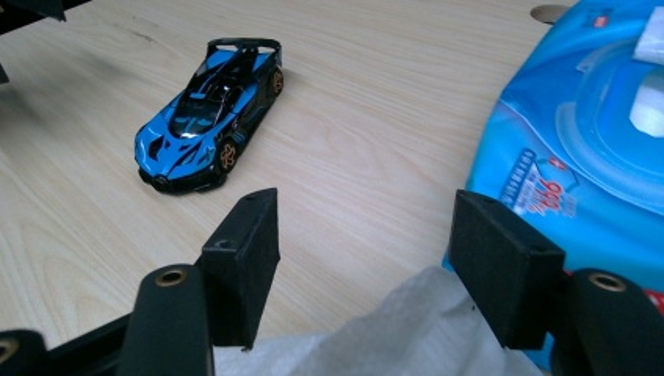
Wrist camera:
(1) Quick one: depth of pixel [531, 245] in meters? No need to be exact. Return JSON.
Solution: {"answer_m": 0.07}
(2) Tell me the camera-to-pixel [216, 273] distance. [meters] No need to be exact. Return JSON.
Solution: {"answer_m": 0.07}
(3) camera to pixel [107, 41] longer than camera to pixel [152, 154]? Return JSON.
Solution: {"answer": true}
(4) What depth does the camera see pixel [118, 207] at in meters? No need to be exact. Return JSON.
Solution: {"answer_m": 0.22}
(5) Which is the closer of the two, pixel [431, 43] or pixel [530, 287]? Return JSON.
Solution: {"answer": "pixel [530, 287]"}
